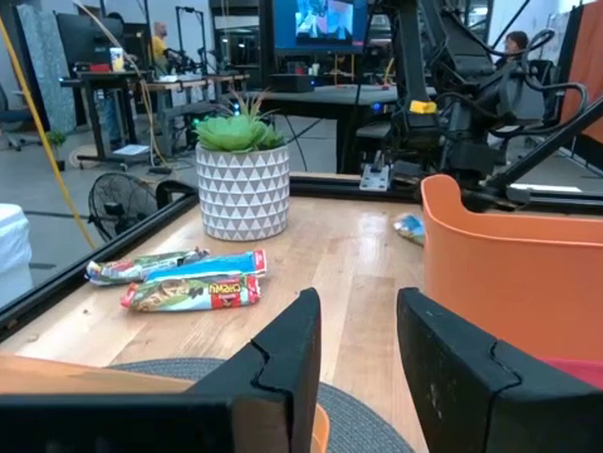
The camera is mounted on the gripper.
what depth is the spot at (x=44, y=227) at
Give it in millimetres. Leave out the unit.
2812
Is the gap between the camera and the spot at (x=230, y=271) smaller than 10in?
No.
